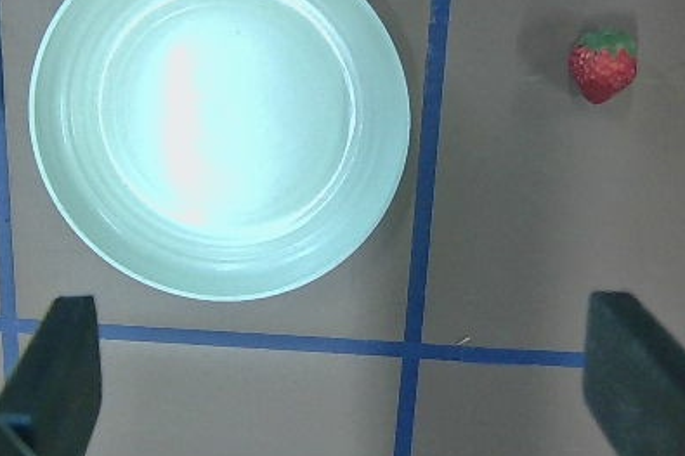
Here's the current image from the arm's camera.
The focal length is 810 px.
<question>Suppose the gripper grabbed at its current spot and missed the strawberry at <602, 56>; from the camera's view, was the strawberry at <602, 56> to the left or right of the miss?</question>
<answer>right</answer>
<question>Is the strawberry at <602, 56> lost if only the right half of the frame is kept?</question>
<answer>no</answer>
